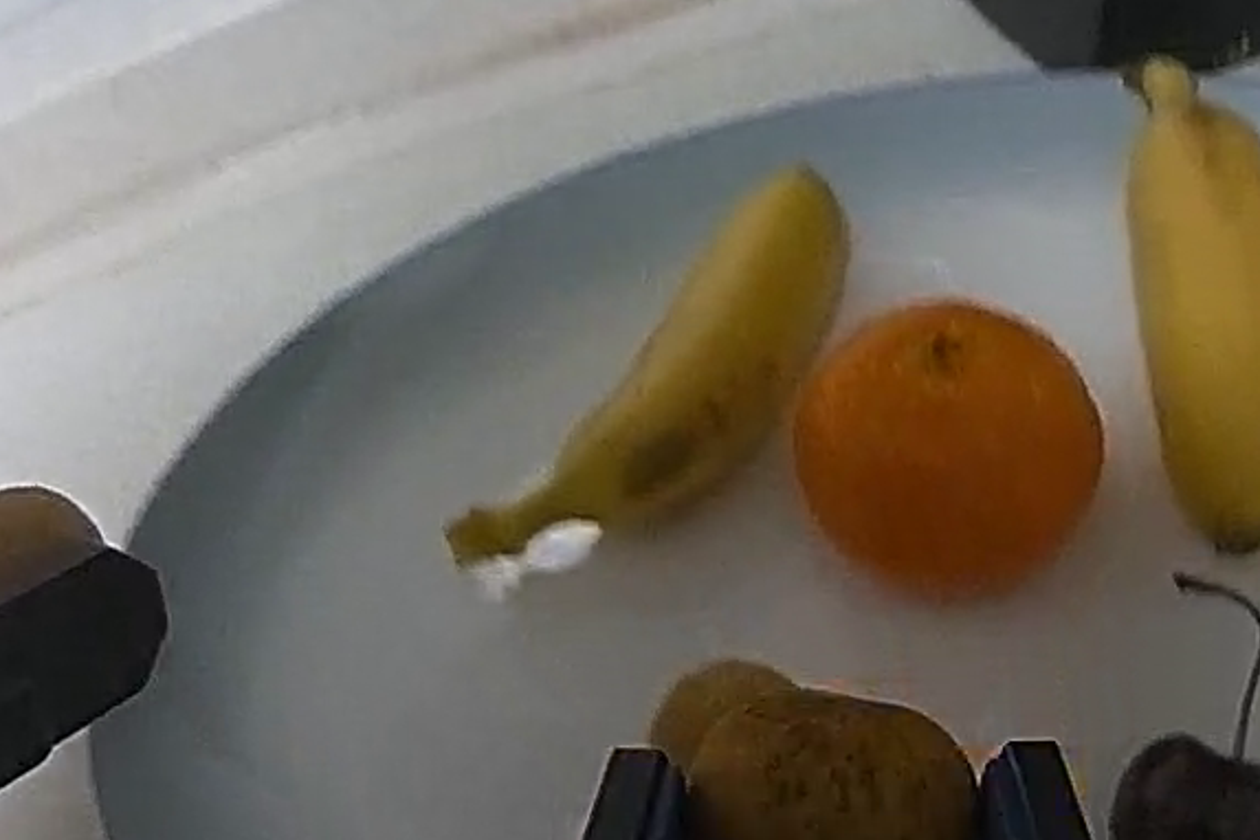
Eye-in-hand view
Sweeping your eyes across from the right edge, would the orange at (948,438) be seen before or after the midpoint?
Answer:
Before.
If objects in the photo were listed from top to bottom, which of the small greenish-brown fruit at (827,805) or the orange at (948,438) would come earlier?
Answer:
The orange.
